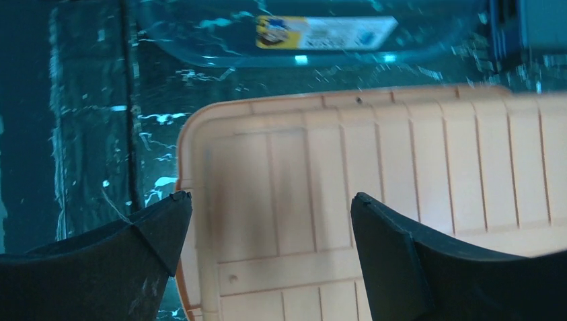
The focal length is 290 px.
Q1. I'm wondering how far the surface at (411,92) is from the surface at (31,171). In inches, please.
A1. ~15.7 inches

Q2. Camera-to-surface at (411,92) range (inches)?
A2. ~12.5 inches

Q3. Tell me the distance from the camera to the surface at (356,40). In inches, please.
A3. ~11.3 inches

